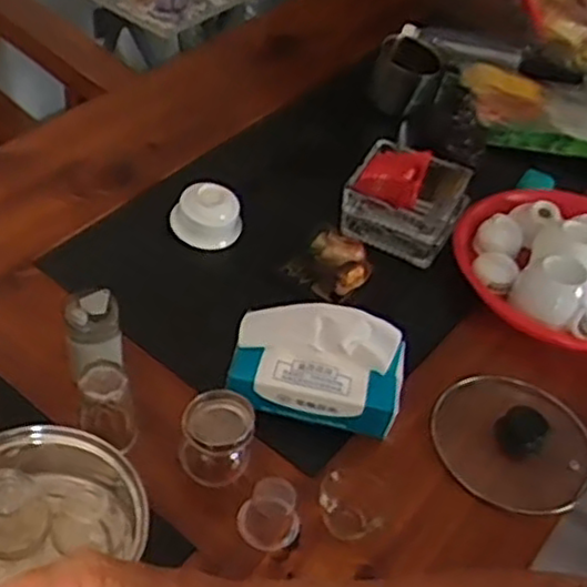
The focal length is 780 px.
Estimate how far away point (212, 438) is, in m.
0.665
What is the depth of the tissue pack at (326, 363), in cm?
73.4
